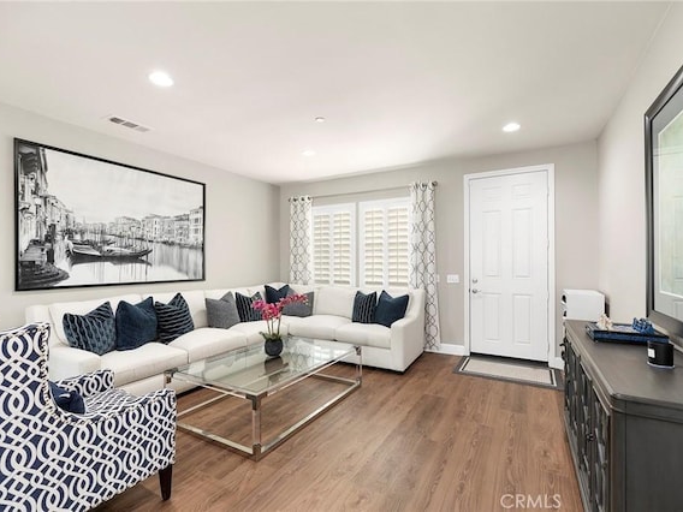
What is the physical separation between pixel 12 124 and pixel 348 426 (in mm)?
3894

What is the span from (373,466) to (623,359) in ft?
5.10

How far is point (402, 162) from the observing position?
474 cm

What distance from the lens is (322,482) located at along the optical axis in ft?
6.60

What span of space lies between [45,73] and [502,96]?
3.50 metres

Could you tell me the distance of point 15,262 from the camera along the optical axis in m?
3.01

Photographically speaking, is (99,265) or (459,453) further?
(99,265)

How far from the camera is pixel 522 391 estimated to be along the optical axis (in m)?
3.32

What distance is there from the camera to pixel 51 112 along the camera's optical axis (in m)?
3.10

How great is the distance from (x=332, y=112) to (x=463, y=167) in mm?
2290

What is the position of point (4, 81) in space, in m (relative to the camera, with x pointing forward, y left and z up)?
(2.57, 2.54, 1.32)

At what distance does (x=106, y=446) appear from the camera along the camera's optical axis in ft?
5.26

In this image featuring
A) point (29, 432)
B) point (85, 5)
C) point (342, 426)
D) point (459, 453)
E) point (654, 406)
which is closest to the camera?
point (654, 406)

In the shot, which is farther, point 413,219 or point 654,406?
point 413,219

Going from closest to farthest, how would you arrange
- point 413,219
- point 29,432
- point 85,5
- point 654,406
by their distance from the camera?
point 654,406 → point 29,432 → point 85,5 → point 413,219

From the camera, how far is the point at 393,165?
486cm

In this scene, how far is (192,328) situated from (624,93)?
473 centimetres

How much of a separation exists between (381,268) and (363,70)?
3182mm

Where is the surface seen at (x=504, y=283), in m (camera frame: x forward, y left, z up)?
(4.29, -2.11, -0.35)

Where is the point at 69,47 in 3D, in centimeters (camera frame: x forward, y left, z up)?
(215, 172, 132)

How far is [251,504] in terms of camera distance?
6.04ft

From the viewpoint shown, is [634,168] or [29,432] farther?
[634,168]

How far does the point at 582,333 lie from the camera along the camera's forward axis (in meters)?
2.01
